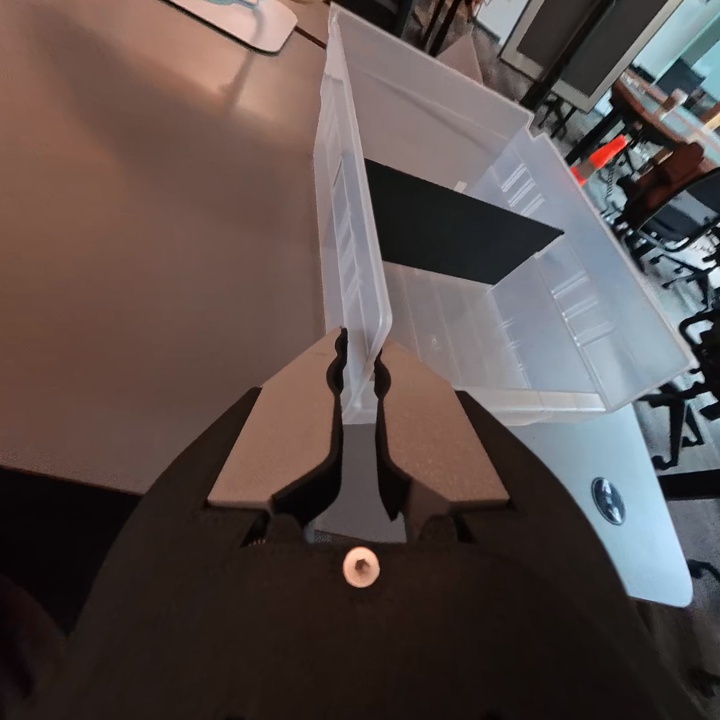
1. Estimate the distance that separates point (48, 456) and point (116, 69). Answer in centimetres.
About 31.7 centimetres.
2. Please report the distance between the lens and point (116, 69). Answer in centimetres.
About 25.3 centimetres.
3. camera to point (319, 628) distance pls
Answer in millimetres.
About 43 millimetres.
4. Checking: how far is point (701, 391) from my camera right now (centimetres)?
About 143.5 centimetres.
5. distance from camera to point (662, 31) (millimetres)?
About 4457 millimetres.
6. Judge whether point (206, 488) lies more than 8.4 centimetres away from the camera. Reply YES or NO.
NO.
